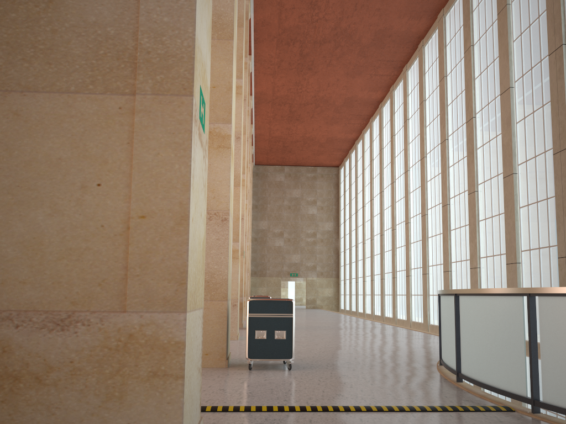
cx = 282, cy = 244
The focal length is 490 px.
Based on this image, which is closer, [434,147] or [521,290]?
[521,290]

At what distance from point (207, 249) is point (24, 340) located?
6.82 metres

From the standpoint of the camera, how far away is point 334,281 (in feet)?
193

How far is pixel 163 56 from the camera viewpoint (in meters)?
4.73

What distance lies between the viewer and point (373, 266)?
41750 mm

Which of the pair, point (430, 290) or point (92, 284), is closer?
point (92, 284)

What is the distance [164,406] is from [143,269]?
125 cm

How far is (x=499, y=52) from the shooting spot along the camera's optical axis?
20.3m

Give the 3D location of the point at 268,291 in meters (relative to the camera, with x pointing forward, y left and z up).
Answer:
(58.23, 1.74, -5.69)

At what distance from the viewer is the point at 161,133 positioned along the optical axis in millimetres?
4648

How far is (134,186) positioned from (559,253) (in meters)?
15.6

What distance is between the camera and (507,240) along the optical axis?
19423 millimetres

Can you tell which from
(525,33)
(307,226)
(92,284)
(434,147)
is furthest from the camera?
(307,226)

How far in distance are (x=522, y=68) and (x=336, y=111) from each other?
24.2m

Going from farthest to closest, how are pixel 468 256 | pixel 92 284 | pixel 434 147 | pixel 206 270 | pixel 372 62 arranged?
pixel 372 62
pixel 434 147
pixel 468 256
pixel 206 270
pixel 92 284

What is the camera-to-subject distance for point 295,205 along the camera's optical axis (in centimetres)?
5949

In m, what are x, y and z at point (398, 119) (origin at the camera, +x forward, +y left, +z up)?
(35.49, -8.36, 9.04)

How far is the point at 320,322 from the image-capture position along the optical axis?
95.5ft

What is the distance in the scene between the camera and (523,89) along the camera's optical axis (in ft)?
61.3

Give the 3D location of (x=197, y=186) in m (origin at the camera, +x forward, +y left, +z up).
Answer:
(5.13, 0.90, 0.61)

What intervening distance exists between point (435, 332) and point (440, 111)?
12248 millimetres

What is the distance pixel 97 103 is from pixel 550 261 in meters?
16.4
